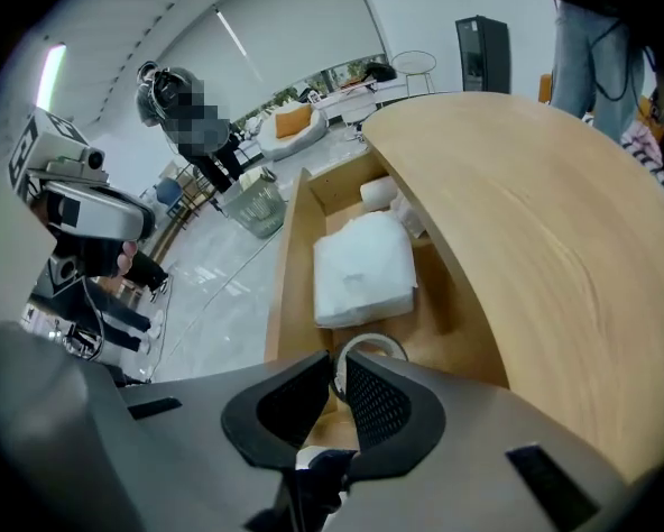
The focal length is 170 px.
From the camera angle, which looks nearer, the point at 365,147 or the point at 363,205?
the point at 363,205

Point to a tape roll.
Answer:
(372, 340)

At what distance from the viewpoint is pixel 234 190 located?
0.928 metres

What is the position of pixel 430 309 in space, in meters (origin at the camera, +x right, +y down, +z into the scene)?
(0.094, 0.041, 0.146)

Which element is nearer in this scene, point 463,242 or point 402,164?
point 463,242

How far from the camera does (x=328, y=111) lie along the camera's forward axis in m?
1.853

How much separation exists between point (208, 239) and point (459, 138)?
1838 millimetres

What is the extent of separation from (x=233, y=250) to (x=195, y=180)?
2352mm

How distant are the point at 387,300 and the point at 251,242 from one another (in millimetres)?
1069

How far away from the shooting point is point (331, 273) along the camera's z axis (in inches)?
6.04

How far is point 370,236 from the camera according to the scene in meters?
0.152

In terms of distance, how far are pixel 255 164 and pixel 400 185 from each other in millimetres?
2954

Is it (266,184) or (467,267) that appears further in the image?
(266,184)

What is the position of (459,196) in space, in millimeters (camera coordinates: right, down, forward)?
(73, -40, 80)

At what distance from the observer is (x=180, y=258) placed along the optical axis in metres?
1.542

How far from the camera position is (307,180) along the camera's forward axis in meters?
0.276

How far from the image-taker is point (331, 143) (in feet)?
5.058

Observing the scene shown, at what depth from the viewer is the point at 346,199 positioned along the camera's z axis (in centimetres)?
29.3
